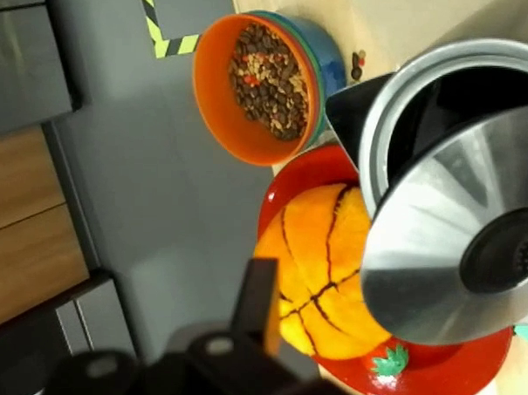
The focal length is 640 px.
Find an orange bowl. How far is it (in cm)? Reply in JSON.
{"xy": [247, 139], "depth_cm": 54.7}
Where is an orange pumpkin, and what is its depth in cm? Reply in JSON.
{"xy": [313, 237], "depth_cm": 49.4}
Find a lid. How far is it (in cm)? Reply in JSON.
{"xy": [496, 220], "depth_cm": 20.5}
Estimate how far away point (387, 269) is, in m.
0.214
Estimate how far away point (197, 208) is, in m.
2.296
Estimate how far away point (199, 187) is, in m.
2.247
